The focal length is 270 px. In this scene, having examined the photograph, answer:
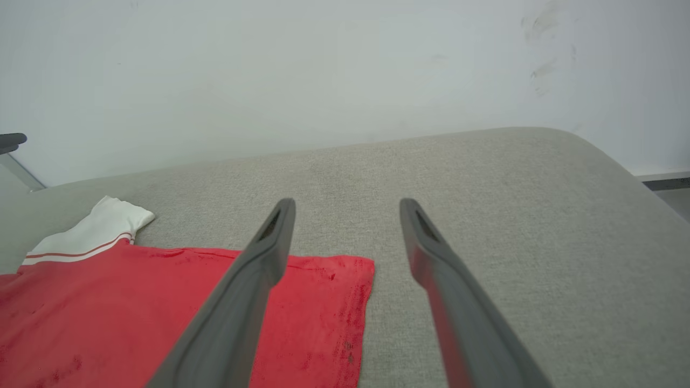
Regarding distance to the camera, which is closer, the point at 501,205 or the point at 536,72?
the point at 501,205

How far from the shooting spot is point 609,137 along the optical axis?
57.7 centimetres

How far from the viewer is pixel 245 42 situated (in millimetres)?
504

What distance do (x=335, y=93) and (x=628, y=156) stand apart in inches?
28.33

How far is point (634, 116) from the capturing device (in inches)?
21.40

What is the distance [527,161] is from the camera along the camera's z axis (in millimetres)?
331

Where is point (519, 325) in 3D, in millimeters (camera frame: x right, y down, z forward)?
(130, 100, 189)

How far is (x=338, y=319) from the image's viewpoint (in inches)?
8.03

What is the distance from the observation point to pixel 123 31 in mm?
499

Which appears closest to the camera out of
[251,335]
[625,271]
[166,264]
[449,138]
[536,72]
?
[251,335]

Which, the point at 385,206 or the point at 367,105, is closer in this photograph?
the point at 385,206

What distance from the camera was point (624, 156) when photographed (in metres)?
0.602

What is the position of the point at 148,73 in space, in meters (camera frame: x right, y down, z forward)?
(-0.420, -0.253, 0.552)

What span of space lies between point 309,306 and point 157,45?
59.9 centimetres

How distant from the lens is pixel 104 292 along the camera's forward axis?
260 mm

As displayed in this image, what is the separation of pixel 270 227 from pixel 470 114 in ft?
1.934

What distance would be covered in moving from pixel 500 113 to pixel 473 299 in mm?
617

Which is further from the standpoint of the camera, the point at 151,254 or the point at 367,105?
the point at 367,105

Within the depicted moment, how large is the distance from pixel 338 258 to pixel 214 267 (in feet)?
0.415

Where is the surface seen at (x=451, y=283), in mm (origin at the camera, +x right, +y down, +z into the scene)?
(29, 25, 69)

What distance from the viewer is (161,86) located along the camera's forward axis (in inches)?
22.36

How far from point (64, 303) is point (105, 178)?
32.7 centimetres

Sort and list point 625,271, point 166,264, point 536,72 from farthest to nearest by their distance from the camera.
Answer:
point 536,72
point 166,264
point 625,271
